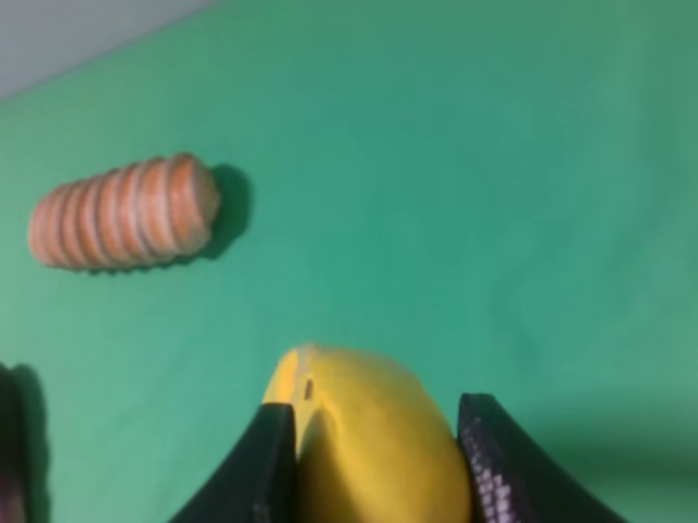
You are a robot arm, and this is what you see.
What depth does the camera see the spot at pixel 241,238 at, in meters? Its depth is about 0.395 m.
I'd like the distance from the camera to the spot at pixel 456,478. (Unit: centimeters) The depth is 9.6 cm.
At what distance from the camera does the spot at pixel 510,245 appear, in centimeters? Around 31.7 cm.
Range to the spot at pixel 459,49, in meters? That's 0.367 m.
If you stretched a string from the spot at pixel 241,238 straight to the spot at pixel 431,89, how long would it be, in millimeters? I get 139 mm.
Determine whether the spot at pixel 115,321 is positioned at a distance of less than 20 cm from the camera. no
